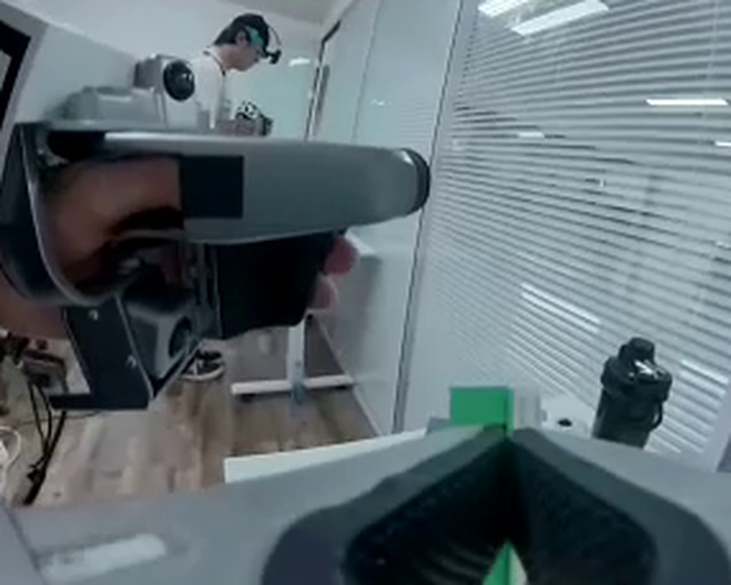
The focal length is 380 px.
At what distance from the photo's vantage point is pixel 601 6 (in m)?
0.592

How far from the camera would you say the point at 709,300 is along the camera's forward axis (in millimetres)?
437

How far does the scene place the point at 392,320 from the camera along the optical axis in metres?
1.560

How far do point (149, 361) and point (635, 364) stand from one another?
17.42 inches

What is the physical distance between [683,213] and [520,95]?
22.47 inches

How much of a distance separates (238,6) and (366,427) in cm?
402.8

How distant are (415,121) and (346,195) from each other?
1.481 m

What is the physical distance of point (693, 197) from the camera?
0.452 meters

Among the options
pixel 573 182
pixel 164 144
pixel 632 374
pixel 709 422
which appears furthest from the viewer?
pixel 573 182

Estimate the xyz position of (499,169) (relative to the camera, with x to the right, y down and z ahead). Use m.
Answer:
(0.346, -0.328, 0.949)

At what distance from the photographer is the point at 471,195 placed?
1.075m

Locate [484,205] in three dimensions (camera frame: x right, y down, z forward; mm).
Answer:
(320, -240, 1012)

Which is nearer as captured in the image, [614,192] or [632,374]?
[632,374]

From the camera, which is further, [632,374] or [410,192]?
[632,374]

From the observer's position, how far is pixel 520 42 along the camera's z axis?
85.7 centimetres

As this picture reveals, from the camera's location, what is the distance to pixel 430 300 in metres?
1.297

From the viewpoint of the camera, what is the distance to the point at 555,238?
0.757m

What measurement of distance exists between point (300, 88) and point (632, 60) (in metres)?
3.947

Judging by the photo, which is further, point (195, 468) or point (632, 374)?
point (195, 468)

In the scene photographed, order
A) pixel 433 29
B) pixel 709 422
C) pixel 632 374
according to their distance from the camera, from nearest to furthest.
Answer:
pixel 632 374, pixel 709 422, pixel 433 29

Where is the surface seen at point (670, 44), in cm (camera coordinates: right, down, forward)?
(52.0, -44.9, 45.5)

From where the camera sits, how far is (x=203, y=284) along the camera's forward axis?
0.594ft

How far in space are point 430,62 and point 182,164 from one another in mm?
1527
